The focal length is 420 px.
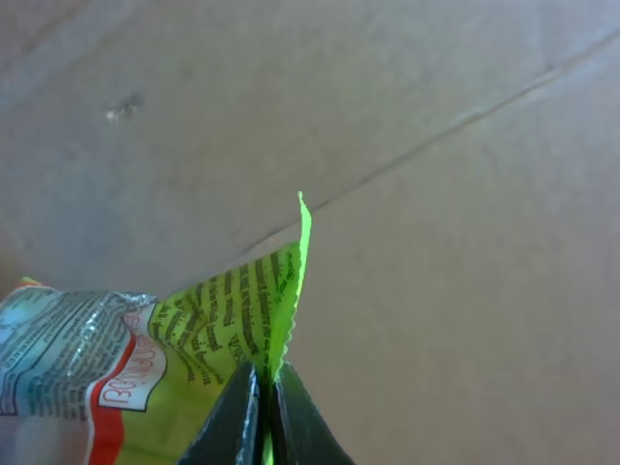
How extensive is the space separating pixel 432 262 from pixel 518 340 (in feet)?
0.28

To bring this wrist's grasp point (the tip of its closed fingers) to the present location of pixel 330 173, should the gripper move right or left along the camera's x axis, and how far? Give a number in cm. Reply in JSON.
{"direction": "right", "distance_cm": 2.1}

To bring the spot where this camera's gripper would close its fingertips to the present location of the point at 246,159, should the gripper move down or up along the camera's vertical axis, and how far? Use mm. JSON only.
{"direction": "up", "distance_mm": 73}

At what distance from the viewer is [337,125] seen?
21.6 centimetres

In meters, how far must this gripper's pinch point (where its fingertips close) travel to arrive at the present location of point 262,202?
0.14

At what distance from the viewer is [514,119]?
22.5cm

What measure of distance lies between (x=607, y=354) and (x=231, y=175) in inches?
10.70

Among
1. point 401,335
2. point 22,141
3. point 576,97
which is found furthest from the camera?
point 401,335

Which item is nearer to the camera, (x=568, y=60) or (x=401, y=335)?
(x=568, y=60)

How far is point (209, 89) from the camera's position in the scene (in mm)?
202

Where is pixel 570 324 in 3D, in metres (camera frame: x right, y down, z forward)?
(0.164, 0.059, 0.283)

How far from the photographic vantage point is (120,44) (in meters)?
0.19

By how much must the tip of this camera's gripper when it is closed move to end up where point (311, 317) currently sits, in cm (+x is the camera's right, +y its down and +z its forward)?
(1.1, 1.8, 16.7)

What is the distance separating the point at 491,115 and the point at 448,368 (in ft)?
0.54

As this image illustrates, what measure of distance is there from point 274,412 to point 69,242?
20.2 cm

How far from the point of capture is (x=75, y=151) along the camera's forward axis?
0.21 m

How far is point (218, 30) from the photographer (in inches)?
7.54

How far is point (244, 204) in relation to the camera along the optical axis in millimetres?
228

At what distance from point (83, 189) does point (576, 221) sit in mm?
276

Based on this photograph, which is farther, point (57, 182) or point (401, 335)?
point (401, 335)

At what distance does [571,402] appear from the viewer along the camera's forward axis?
31.2 centimetres

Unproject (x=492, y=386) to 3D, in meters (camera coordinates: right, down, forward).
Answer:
(0.123, 0.105, 0.299)

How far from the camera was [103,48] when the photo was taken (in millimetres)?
189

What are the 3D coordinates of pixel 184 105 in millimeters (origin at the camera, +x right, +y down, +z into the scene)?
(-63, -64, 203)

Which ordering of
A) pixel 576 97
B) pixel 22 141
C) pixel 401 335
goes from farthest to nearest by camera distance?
pixel 401 335 → pixel 576 97 → pixel 22 141

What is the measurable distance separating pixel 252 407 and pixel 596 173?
0.803ft
